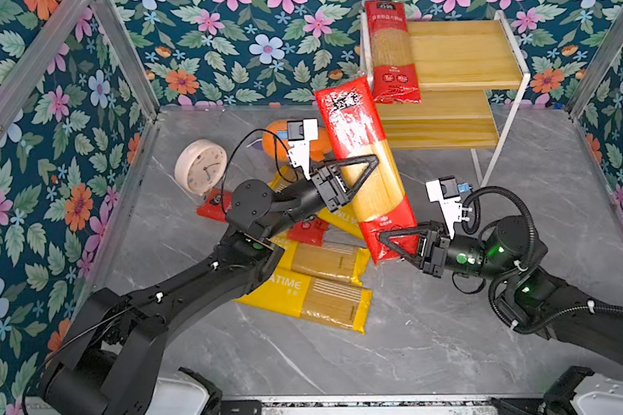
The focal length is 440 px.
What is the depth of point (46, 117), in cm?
85.6
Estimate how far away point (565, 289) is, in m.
0.607
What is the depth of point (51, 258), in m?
0.868
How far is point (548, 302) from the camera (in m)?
0.596
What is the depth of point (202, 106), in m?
1.263
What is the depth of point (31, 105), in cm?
81.3
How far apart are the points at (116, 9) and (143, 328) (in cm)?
84.0
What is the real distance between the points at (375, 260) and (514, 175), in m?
0.551
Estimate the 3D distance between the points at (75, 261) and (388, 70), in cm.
77.3
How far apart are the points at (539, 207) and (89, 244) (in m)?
1.030
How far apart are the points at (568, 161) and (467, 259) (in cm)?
61.4
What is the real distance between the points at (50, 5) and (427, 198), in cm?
80.0
